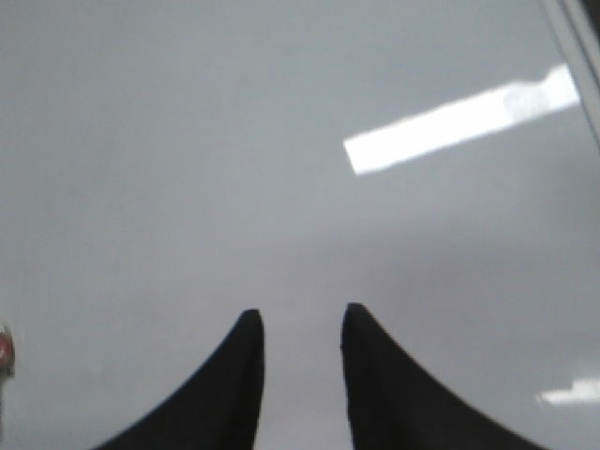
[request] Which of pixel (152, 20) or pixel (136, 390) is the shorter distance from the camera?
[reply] pixel (136, 390)
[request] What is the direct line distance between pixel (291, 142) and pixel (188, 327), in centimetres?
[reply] 15.7
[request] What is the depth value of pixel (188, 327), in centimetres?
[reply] 34.2
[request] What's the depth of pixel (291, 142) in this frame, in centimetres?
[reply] 33.9
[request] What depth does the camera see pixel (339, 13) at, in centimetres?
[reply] 34.5
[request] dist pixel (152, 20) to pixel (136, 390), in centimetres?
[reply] 31.5
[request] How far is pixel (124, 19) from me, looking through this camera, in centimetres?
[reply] 43.2
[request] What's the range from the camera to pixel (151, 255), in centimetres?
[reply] 36.9
